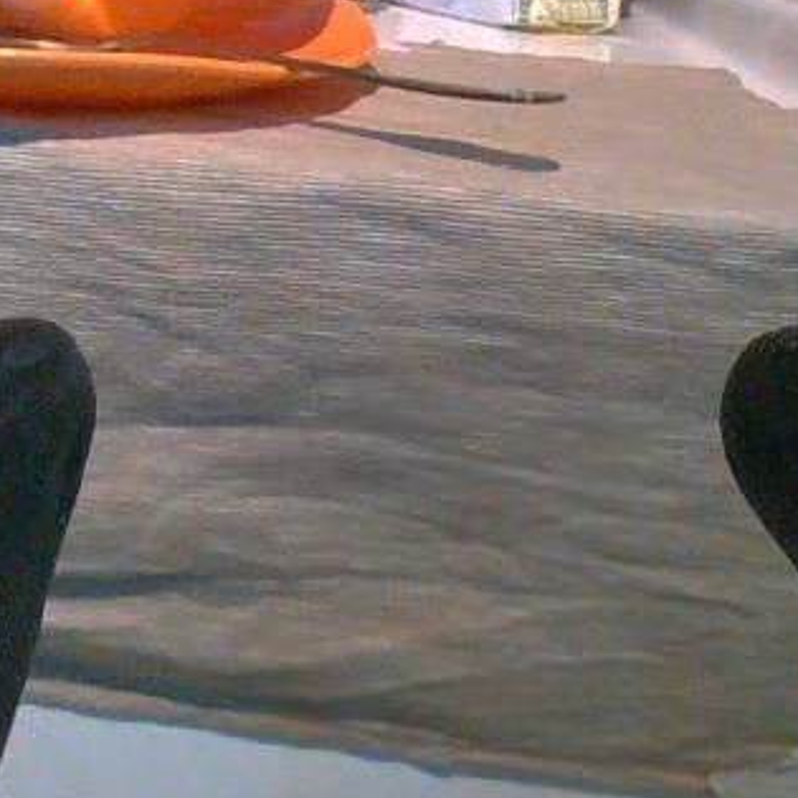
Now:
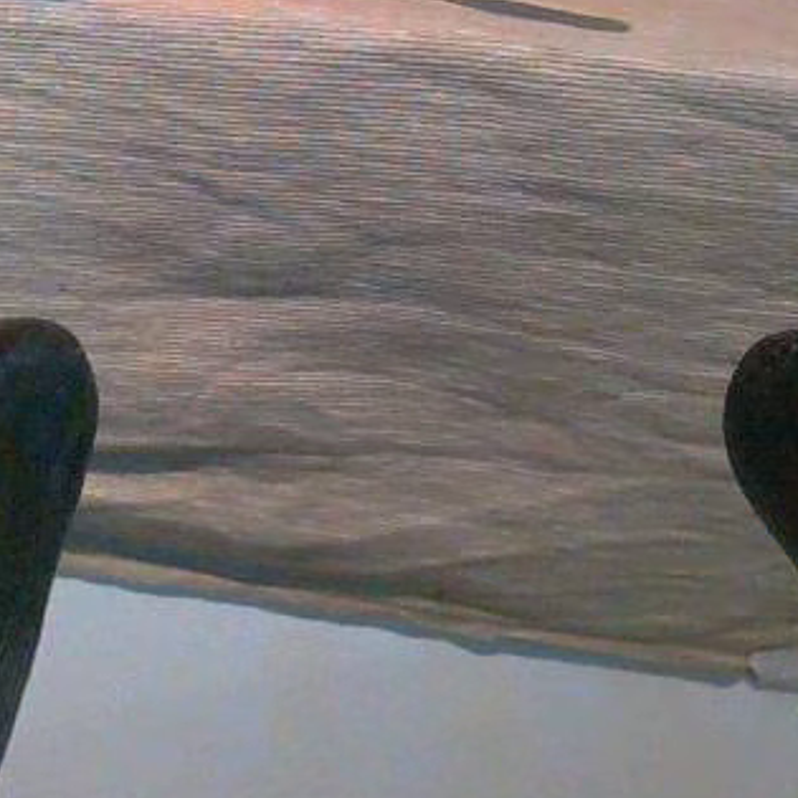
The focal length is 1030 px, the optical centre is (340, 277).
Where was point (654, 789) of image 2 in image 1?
out of view
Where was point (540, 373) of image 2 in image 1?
[485, 498]
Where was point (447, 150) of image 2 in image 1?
[386, 286]
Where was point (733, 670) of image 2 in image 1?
[693, 790]
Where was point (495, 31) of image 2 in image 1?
[430, 172]
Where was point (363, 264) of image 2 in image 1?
[308, 395]
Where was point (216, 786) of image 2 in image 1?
out of view
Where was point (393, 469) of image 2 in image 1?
[344, 594]
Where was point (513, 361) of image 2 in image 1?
[457, 486]
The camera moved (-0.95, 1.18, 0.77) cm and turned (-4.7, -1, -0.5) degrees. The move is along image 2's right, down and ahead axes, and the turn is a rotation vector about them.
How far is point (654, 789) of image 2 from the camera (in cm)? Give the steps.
Match in image 1: out of view, so can't triangulate
Depth by eye ≈ 36.2 cm
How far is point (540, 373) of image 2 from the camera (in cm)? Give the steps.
Match in image 1: (485, 498)
Lens distortion: small
With the camera's turn undone = (485, 498) rotated by (4.7, 1, 0.5) degrees = (500, 413)
Parallax in x = 500 − 540 = -40 px
Pixels from centre = 500 − 340 = 160 px
Depth = (focal length × move right − pixels from centre × move ahead) ÷ parallax = (1030 × (-0.95) − 160 × 0.77) ÷ (-40) = (-978.5 − 123.2) ÷ (-40) = -1101.7 ÷ (-40) = 27.5 cm
